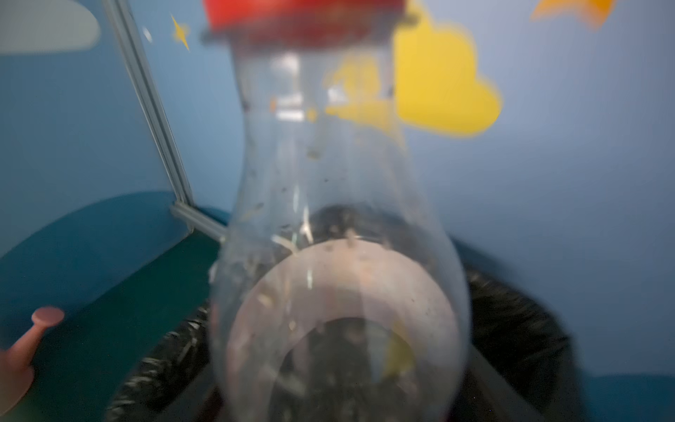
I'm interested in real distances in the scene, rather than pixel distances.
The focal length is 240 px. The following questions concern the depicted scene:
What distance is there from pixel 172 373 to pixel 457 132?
0.34 m

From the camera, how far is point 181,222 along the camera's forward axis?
75.3 centimetres

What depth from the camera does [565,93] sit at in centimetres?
24.4

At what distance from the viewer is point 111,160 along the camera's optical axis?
553 mm

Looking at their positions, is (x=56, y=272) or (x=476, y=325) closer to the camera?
(x=476, y=325)

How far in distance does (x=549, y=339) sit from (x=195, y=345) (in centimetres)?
32.5

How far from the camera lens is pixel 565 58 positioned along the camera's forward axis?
23.3cm

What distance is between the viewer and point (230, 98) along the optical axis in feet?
1.52

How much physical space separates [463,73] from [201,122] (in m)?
0.53

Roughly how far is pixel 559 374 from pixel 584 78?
263mm

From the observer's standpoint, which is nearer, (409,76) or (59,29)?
(409,76)

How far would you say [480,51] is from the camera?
0.26 m

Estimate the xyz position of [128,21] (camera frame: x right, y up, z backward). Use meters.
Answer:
(-0.423, 0.326, -0.480)

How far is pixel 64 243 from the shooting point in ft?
1.74

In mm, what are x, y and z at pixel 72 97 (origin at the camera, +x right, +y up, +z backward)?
(-518, 175, -463)

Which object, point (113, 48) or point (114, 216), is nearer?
point (113, 48)

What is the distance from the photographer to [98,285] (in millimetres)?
608

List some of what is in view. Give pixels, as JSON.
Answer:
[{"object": "clear red-capped bottle", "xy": [339, 219]}]
